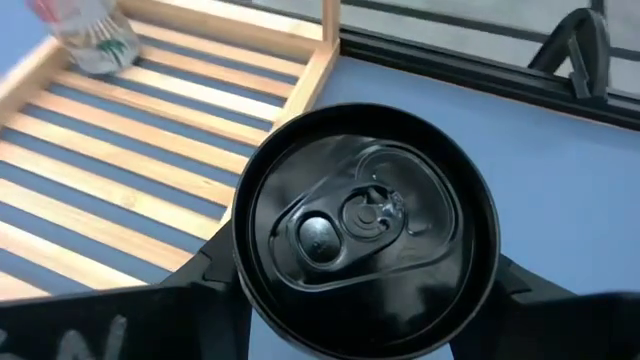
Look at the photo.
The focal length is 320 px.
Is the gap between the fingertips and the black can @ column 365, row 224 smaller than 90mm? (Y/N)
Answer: Y
